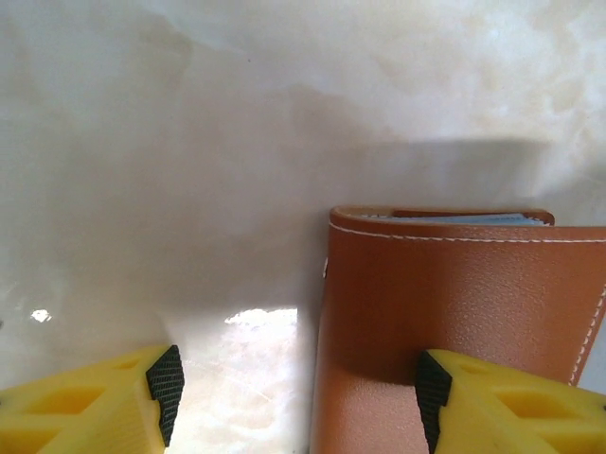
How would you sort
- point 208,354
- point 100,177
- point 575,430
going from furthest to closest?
point 208,354, point 100,177, point 575,430

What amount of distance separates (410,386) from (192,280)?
62 mm

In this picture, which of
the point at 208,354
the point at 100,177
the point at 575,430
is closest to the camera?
the point at 575,430

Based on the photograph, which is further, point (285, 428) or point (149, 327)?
point (285, 428)

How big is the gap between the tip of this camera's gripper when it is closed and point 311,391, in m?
0.028

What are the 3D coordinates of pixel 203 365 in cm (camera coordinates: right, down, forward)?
(-2.6, 3.7, 10.2)

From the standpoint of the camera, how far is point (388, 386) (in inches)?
3.80

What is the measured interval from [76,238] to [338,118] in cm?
6.7

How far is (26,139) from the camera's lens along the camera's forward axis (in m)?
0.074

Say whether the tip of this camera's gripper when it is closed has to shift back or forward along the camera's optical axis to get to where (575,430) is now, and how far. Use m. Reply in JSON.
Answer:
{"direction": "back", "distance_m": 0.037}

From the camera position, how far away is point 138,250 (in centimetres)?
8.8

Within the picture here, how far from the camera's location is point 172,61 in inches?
3.08

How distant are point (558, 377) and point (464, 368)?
0.141ft

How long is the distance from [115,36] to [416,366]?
10.1cm

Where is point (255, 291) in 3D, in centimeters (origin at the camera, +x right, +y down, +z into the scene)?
(-1.1, 1.6, 10.0)

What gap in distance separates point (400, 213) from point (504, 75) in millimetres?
48

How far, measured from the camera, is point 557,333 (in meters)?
0.095

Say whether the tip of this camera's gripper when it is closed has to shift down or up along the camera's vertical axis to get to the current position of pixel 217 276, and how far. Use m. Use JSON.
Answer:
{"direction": "up", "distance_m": 0.022}

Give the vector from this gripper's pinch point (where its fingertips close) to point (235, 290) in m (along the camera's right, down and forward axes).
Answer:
(-0.017, -0.018, 0.004)

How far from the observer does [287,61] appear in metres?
0.085

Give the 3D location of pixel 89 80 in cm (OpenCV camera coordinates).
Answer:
(-4.2, -3.0, 7.5)

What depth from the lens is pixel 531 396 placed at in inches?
2.75

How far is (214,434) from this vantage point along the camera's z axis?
110 millimetres

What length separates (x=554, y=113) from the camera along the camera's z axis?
11.2 centimetres

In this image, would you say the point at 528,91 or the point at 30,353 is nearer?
the point at 30,353

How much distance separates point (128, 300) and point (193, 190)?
32mm

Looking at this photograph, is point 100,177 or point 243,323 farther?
point 243,323
